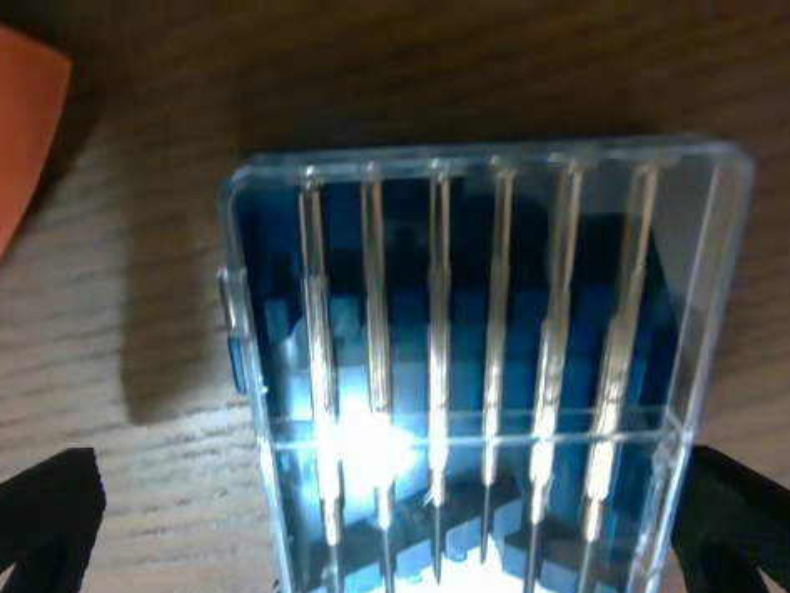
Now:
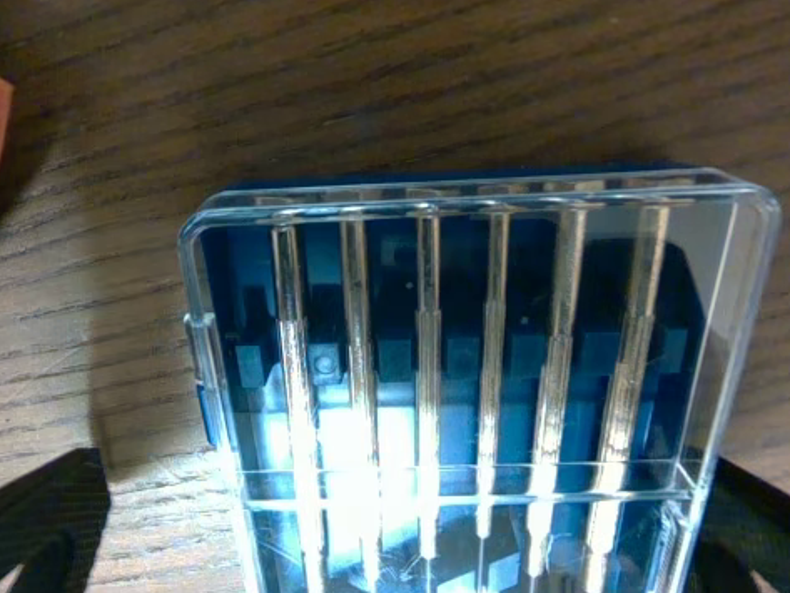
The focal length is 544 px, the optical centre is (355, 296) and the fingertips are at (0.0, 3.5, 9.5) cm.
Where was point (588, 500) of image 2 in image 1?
[587, 442]
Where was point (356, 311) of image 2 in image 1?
[373, 267]
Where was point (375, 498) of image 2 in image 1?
[388, 445]
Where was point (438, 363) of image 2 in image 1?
[448, 315]
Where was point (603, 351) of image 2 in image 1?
[598, 307]
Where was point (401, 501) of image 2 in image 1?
[412, 448]
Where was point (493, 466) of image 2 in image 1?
[497, 414]
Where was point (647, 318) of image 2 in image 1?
[638, 272]
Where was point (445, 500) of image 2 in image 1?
[453, 440]
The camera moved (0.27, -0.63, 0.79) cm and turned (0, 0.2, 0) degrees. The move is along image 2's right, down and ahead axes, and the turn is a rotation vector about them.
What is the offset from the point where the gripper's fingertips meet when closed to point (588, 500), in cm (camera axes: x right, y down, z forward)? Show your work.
Same point in image 1: (587, 442)
Lens distortion: small
Corrected for the turn = (587, 442) rotated by (0, -0.2, 0) degrees = (585, 442)
Shift in y = 442 - 500 = -58 px
Pixels from centre = 442 - 296 = 146 px
Depth = (focal length * move down - pixels from centre * move ahead) / shift = (544 * (-0.63) - 146 * 0.79) / (-58) = (-342.72 - 115.34) / (-58) = -458.06 / (-58) = 7.9 cm
Right of the camera = (x - centre x) * depth / focal length = (588 - 355) * 7.9 / 544 = 3.4 cm
Down from the camera = (y - centre y) * depth / focal length = (500 - 296) * 7.9 / 544 = 3.0 cm
From the fingertips = (right, down, depth) - fingertips = (3.4, 3.0, 7.9) - (0.0, 3.5, 9.5) = (3.4, -0.5, -1.6) cm
If I closed now, would that point be between the fingertips? maybe
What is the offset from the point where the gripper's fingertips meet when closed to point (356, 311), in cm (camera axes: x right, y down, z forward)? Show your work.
Same point in image 1: (373, 267)
Lens distortion: small
Corrected for the turn = (373, 267) rotated by (0, -0.2, 0) degrees = (371, 267)
Shift in y = 267 - 311 = -44 px
Pixels from centre = 267 - 296 = -29 px
Depth = (focal length * move down - pixels from centre * move ahead) / shift = (544 * (-0.63) - (-29) * 0.79) / (-44) = (-342.72 - (-22.91)) / (-44) = -319.81 / (-44) = 7.3 cm
Right of the camera = (x - centre x) * depth / focal length = (356 - 355) * 7.3 / 544 = 0.0 cm
Down from the camera = (y - centre y) * depth / focal length = (311 - 296) * 7.3 / 544 = 0.2 cm
From the fingertips = (right, down, depth) - fingertips = (0.0, 0.2, 7.3) - (0.0, 3.5, 9.5) = (0.0, -3.3, -2.2) cm
If I closed now, would that point be between the fingertips? no
